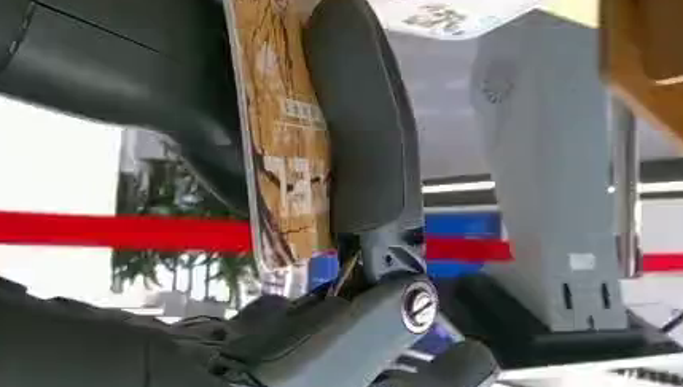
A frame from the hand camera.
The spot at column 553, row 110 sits 127.9 centimeters from the camera.
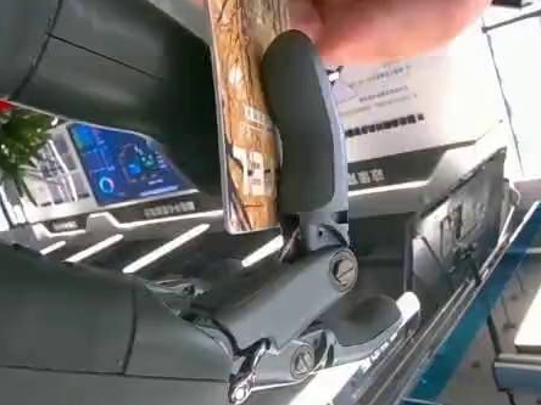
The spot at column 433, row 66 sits 527.1 centimeters from the camera.
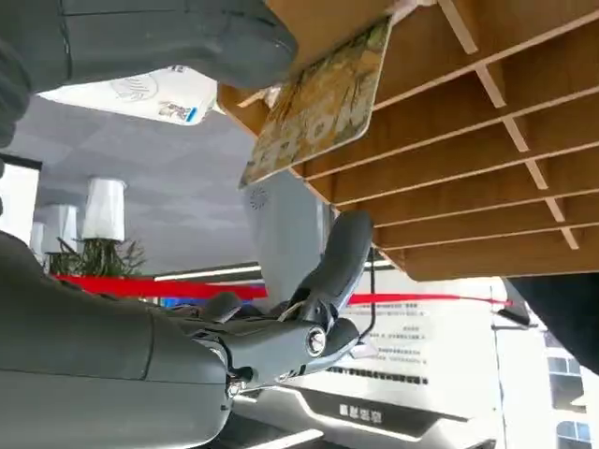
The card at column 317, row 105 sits 13.3 centimeters from the camera.
